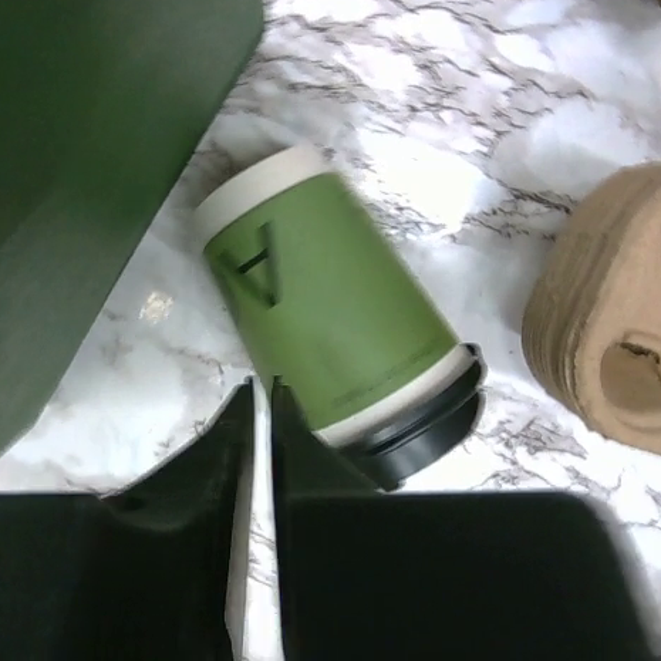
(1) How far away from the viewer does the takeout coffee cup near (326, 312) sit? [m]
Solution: 0.203m
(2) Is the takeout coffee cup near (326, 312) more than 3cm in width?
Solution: Yep
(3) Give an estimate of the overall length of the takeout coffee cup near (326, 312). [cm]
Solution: 12.8cm
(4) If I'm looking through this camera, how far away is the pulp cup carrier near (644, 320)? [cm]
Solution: 23.2cm
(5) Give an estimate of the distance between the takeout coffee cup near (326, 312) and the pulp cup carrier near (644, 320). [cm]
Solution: 13.9cm
